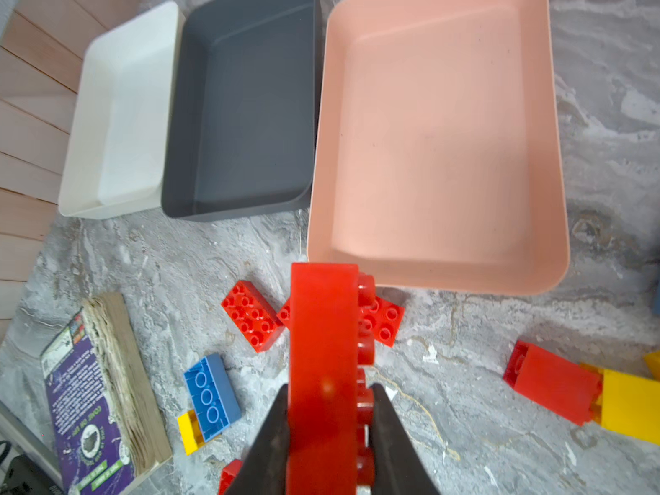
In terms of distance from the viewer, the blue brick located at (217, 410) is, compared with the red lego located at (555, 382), farther.
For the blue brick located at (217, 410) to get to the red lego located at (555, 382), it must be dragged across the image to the right.
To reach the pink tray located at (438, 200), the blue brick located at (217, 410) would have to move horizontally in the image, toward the right.
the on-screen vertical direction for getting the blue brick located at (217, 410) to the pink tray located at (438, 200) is up
